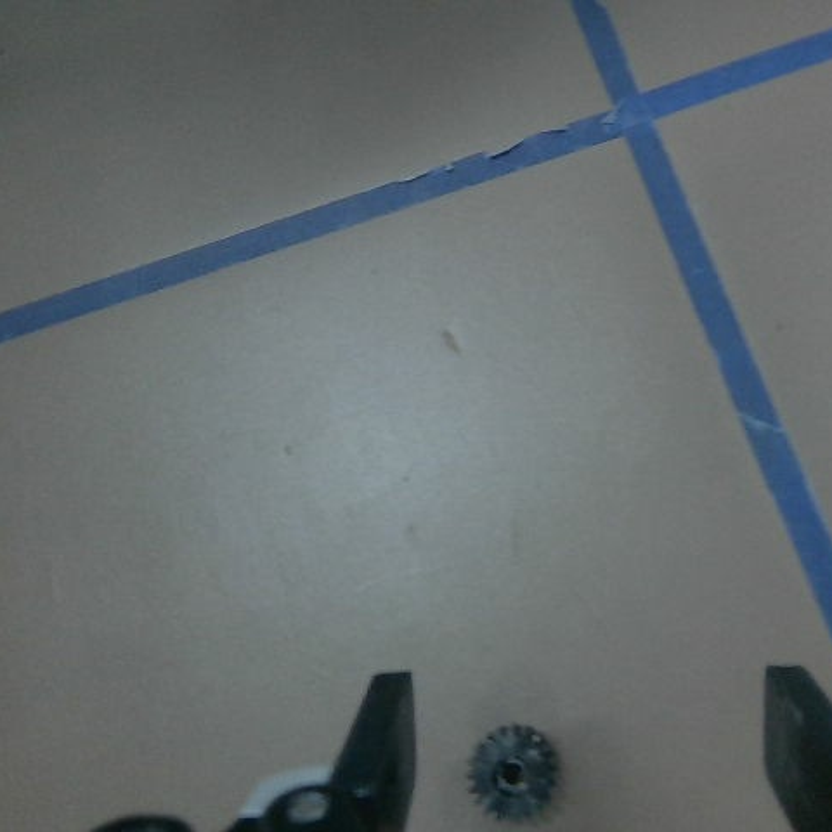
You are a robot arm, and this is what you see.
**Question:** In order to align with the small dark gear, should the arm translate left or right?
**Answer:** Left

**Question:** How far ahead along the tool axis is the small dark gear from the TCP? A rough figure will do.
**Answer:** 0.04 metres

